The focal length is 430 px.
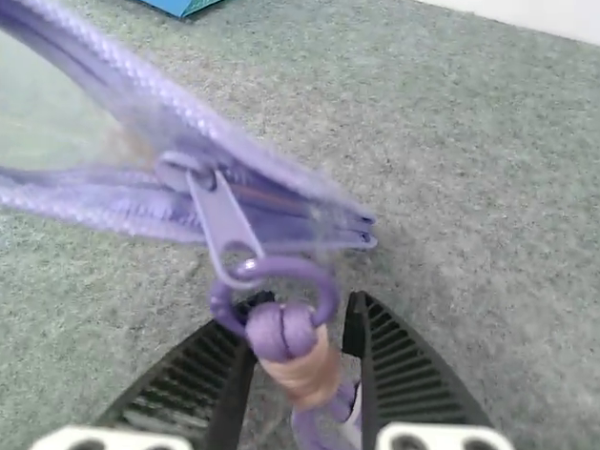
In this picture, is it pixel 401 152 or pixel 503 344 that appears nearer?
pixel 503 344

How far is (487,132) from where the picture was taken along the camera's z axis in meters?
0.315

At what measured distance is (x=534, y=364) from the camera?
21.4 cm

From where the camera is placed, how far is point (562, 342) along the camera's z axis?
0.219 m

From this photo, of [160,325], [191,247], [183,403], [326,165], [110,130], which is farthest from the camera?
[110,130]

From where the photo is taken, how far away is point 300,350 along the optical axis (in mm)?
110

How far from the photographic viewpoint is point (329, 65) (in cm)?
38.2

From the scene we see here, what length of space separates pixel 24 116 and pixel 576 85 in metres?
0.458

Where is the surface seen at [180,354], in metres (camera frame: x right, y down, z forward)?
(-0.027, 0.030, 0.100)

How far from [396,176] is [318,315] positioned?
201 mm

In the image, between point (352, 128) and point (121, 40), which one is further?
point (121, 40)

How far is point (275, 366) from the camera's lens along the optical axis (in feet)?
0.374

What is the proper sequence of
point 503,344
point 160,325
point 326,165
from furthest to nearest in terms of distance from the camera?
point 326,165, point 160,325, point 503,344

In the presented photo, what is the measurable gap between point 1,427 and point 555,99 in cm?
41.8

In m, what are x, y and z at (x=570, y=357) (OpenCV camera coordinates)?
(0.137, 0.067, 0.214)

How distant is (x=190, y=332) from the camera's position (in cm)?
24.2

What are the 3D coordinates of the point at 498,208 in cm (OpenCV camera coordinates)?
(12.7, -1.1, 27.4)

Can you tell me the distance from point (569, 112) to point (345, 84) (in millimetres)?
173

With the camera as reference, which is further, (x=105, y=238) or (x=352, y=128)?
(x=352, y=128)

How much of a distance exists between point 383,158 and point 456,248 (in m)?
0.087

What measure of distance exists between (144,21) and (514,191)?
1.307 ft

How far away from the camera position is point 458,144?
310 millimetres

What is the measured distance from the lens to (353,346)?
113mm
